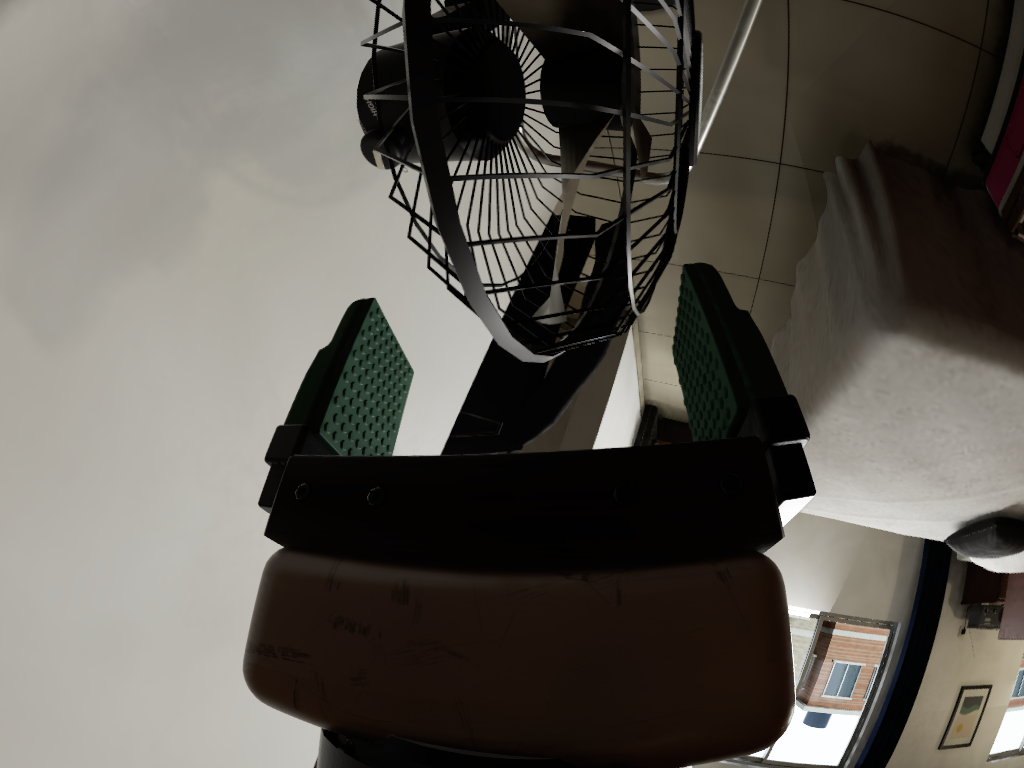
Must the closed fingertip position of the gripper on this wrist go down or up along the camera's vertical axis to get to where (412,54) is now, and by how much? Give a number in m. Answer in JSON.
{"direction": "up", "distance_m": 0.051}

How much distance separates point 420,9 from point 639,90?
0.929 ft

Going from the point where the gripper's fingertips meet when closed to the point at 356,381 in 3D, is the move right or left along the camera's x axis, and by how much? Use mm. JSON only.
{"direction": "left", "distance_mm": 51}

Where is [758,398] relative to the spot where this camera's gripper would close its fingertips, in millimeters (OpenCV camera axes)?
(44, 23, -57)

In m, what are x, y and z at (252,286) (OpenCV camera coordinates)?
(-0.237, -0.089, 0.311)

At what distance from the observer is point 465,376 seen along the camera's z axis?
669 millimetres

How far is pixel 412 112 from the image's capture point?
73mm

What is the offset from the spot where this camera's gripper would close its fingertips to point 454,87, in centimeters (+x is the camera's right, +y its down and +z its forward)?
(-3.4, -12.5, 3.1)

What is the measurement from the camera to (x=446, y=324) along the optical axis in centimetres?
59.3

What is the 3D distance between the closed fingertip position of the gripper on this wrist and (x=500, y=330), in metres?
0.013

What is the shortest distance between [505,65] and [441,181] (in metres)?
0.159

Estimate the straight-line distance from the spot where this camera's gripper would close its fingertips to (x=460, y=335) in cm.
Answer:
51.2

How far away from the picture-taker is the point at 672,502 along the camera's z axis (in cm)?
5.8

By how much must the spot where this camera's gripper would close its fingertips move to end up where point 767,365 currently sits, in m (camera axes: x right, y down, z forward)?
(0.051, 0.016, -0.052)

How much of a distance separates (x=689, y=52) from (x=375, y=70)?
4.72 inches

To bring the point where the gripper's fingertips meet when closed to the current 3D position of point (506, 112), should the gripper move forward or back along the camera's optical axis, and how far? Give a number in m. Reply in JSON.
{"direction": "forward", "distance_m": 0.065}

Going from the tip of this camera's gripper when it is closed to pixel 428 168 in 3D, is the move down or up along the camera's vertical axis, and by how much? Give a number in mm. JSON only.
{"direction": "up", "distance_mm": 30}

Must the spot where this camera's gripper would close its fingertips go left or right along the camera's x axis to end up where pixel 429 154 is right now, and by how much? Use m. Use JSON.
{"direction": "left", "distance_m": 0.025}

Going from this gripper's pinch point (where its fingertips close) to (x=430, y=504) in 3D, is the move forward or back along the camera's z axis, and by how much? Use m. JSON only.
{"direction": "back", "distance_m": 0.064}

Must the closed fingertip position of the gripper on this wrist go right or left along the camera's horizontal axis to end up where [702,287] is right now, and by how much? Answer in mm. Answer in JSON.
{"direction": "right", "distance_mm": 45}
